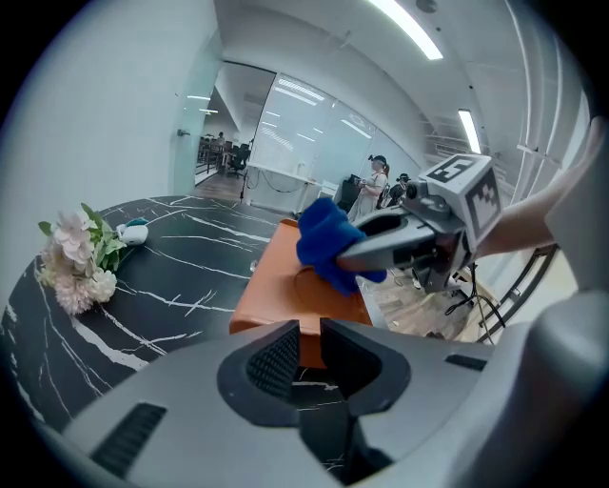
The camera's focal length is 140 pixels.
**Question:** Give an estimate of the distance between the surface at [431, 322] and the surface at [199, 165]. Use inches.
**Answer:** 221.8 inches

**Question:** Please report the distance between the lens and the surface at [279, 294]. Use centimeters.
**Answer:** 14.0 centimeters

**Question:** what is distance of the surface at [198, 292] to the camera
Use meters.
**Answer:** 0.176 meters

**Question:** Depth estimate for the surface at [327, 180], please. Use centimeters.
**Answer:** 253.1 centimeters

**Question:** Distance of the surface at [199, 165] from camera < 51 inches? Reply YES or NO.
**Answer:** NO

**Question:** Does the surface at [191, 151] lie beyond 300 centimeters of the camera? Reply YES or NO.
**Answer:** NO

